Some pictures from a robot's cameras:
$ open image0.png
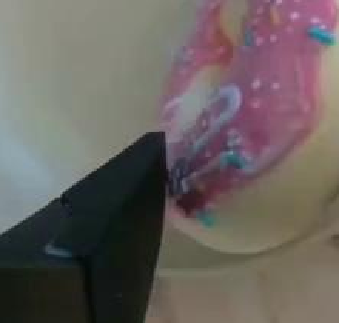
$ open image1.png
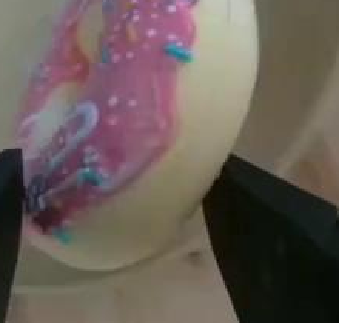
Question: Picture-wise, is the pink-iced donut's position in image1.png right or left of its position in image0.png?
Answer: left

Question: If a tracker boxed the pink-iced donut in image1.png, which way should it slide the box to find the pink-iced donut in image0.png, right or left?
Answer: right

